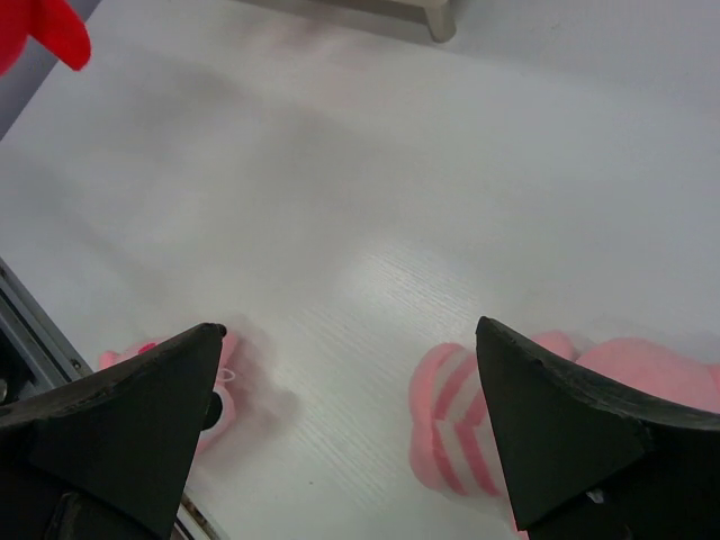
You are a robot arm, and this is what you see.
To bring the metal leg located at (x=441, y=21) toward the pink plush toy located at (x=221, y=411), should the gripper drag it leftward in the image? Yes.
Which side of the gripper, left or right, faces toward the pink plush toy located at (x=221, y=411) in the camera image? Left.
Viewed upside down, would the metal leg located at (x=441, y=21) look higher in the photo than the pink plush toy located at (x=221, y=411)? No.
